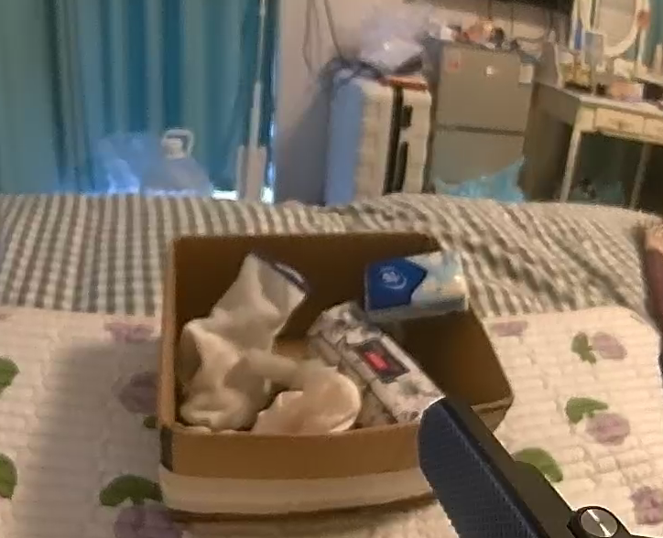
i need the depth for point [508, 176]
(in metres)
about 1.8 m
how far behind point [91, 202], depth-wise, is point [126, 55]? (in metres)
about 1.3 m
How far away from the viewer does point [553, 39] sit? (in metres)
about 2.2 m
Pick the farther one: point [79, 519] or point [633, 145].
point [633, 145]
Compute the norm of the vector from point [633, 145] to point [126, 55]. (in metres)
about 2.3 m
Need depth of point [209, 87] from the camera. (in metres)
about 2.2 m
